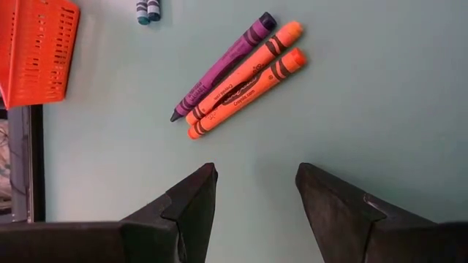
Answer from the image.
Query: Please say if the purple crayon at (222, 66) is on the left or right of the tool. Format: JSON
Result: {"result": "left"}
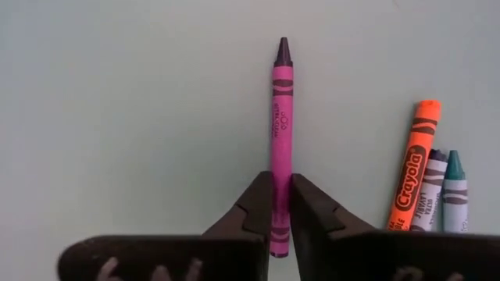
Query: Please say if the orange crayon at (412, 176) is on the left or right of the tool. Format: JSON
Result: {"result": "right"}
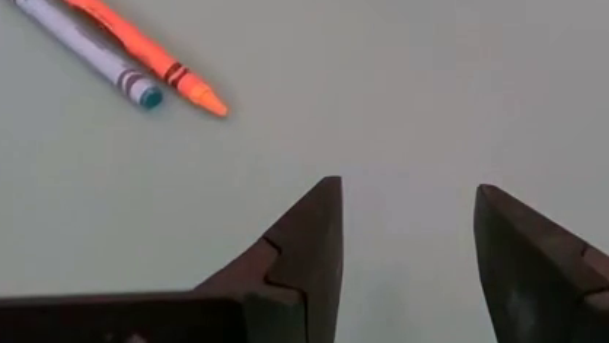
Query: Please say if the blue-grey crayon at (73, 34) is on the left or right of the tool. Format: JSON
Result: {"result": "left"}
